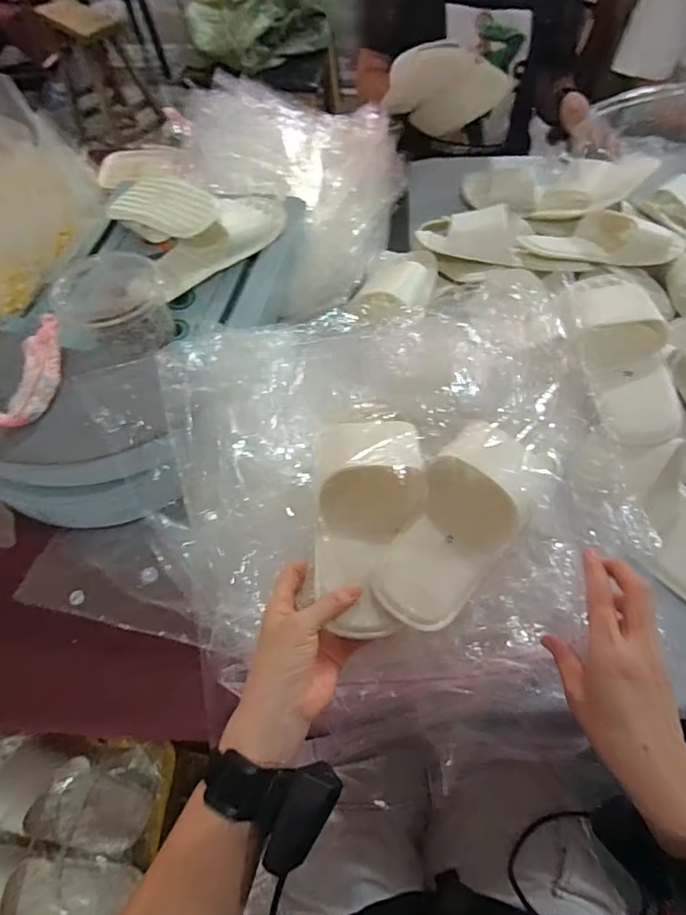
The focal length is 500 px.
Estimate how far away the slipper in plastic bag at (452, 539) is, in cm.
45.6
